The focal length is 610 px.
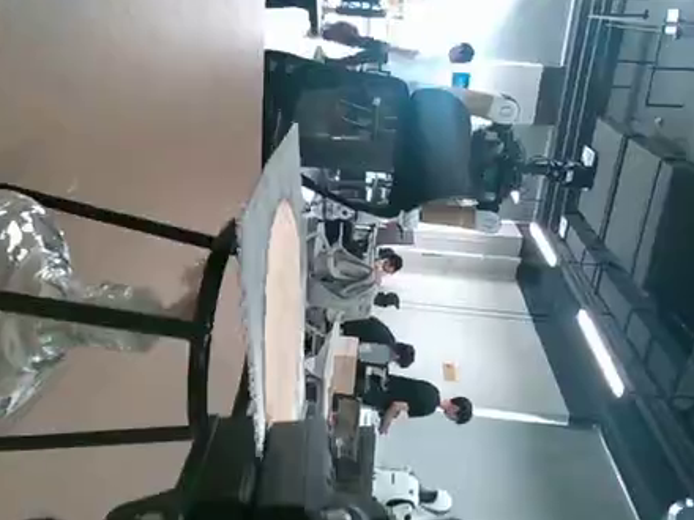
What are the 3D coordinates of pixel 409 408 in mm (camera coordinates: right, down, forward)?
(498, 1218, 5042)

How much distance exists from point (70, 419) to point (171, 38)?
0.911ft

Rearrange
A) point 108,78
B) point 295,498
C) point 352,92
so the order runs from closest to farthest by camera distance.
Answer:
point 295,498
point 108,78
point 352,92

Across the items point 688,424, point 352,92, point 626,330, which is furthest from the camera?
point 626,330

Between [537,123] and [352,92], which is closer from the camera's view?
[352,92]

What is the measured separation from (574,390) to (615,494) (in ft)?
3.412

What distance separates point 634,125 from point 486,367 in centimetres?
253.5

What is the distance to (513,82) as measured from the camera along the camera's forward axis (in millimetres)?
5811

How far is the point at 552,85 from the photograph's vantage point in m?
5.815

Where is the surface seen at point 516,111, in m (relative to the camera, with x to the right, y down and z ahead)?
(0.556, -0.493, 2.053)

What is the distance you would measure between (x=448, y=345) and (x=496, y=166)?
4.088 meters

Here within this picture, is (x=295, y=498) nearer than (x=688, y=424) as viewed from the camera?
Yes

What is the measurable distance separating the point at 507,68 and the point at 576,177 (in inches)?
150.93

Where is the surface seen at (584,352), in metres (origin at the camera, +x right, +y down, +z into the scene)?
(2.152, 0.842, 5.725)

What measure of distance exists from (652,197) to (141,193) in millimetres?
5323

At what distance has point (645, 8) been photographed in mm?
5364

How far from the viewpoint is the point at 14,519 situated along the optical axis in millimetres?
295

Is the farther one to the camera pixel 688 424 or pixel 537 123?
pixel 537 123

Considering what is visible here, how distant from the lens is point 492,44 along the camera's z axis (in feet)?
18.736

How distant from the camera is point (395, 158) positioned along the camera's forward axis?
182.7 centimetres

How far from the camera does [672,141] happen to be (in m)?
4.952

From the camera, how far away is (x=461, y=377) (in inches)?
228.86

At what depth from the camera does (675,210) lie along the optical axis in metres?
4.639
